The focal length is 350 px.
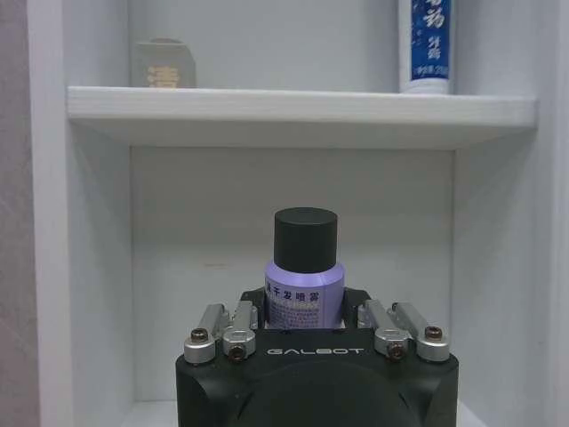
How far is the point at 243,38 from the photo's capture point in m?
0.279

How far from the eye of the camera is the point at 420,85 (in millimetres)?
249

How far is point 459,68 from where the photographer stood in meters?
0.279

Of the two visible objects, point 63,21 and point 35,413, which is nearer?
point 63,21

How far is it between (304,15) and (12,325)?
342 mm

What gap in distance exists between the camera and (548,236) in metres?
0.191

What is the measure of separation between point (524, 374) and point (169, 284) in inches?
10.01

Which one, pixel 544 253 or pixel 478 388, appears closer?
pixel 544 253

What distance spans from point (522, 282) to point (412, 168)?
123 mm

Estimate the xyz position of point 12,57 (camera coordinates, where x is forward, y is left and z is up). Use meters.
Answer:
(0.268, 0.213, 0.125)

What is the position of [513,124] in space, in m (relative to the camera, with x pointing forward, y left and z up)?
(0.204, -0.134, 0.056)

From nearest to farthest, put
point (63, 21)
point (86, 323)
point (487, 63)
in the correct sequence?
point (63, 21), point (86, 323), point (487, 63)

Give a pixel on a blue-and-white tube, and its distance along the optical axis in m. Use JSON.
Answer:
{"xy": [428, 46], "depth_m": 0.245}

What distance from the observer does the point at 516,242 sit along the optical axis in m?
0.218

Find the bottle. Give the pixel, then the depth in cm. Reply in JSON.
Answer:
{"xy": [304, 286], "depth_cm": 18.3}

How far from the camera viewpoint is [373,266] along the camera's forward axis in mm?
297

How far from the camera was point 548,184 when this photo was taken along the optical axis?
191 mm

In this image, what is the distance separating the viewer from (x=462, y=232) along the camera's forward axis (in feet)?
0.922

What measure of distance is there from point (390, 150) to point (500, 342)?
0.163 meters
